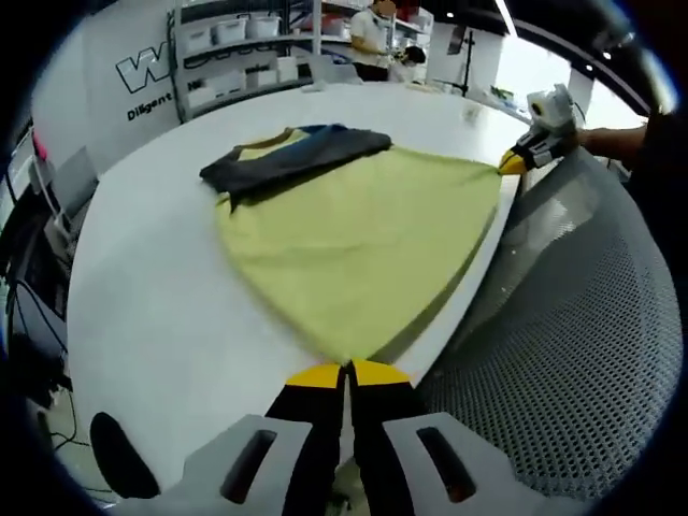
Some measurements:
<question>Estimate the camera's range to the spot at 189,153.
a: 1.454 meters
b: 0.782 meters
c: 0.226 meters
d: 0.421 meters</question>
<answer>d</answer>
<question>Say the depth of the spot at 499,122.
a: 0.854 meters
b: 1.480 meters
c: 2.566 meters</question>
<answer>a</answer>
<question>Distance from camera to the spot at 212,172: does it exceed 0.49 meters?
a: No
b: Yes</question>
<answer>a</answer>
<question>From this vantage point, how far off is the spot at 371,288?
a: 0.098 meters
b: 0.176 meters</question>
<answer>b</answer>
